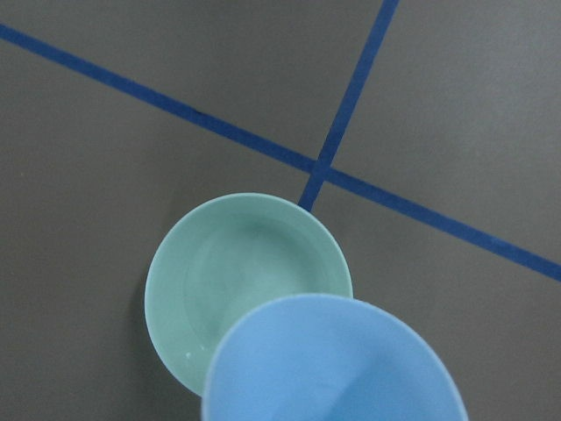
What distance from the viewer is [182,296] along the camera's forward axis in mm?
264

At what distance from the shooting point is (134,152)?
0.942 feet

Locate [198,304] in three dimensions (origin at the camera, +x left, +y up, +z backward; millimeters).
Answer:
(55, -64, -269)

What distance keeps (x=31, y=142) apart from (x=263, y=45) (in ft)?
0.60

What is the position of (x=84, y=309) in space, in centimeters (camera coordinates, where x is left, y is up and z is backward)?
(13.7, -7.0, -28.1)

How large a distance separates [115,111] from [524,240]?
0.965ft

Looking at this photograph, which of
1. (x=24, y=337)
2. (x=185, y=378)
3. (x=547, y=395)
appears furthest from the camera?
(x=24, y=337)

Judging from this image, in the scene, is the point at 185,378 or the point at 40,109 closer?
the point at 185,378

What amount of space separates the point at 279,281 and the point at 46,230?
17.0 centimetres

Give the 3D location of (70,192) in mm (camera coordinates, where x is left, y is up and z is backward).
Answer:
(150, 12, -288)

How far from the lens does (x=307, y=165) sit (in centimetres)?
27.8

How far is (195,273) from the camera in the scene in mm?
269

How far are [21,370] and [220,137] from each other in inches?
8.44

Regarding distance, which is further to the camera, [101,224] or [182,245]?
[101,224]

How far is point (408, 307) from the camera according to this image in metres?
0.27

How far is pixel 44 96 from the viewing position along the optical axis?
11.61 inches

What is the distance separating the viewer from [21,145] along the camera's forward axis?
0.29 metres

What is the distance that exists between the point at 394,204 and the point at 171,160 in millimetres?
157

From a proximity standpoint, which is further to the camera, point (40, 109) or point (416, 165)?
point (40, 109)

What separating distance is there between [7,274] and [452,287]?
30.8 centimetres

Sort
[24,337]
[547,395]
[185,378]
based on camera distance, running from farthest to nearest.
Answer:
[24,337] → [547,395] → [185,378]

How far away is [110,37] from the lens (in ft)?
0.96

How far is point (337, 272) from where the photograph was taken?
0.24m
